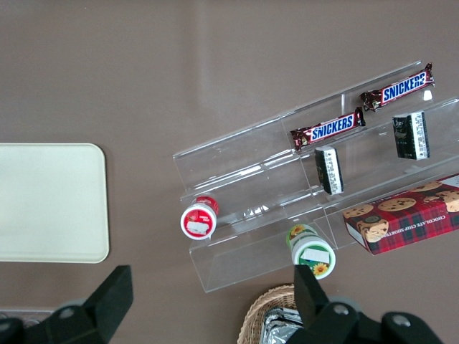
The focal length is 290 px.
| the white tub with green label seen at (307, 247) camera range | 0.35m. |
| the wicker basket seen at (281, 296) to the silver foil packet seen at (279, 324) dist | 0.05m. |
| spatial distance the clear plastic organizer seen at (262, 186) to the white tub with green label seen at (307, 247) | 0.23m. |
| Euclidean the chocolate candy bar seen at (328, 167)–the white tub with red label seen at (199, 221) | 0.21m. |
